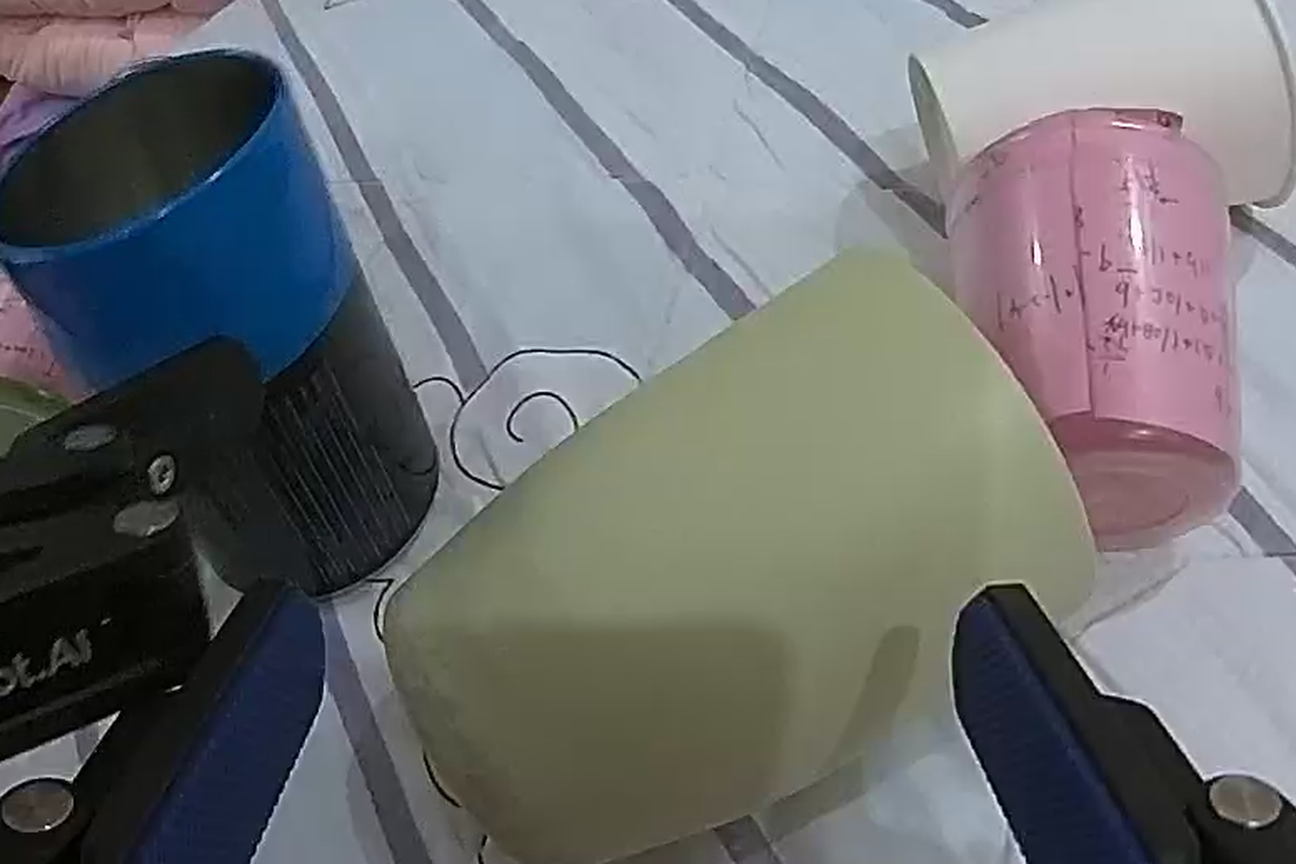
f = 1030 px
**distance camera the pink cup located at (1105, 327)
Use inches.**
6.7 inches, roughly.

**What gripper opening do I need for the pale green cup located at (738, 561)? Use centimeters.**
7.3 centimeters wide.

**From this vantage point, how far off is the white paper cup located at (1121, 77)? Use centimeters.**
Roughly 21.3 centimeters.

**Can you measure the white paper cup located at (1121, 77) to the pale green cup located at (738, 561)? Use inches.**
approx 5.9 inches

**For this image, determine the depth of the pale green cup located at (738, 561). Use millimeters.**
Maybe 145 millimeters.

